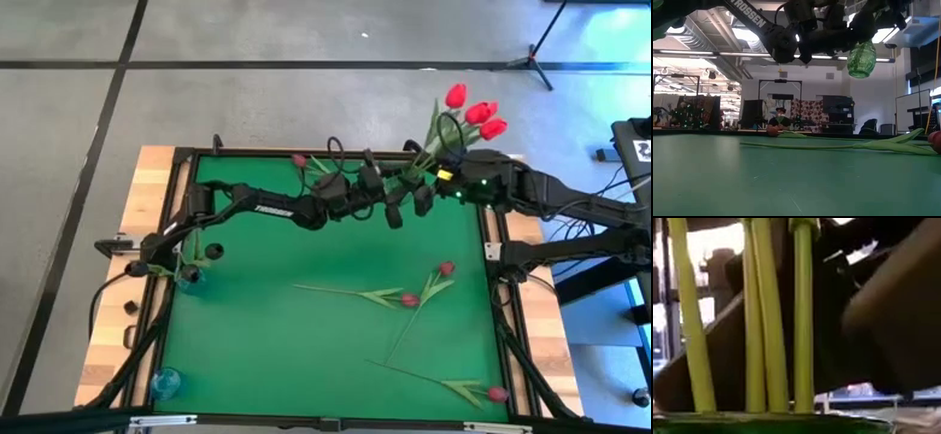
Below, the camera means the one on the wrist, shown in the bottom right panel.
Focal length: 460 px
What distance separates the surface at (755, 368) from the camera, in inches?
4.1 inches
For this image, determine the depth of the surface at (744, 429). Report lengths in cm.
7.6 centimeters
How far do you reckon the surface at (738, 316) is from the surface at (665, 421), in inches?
1.8 inches
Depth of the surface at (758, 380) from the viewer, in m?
0.103 meters
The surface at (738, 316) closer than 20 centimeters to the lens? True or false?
true
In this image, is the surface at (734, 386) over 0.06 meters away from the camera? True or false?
true
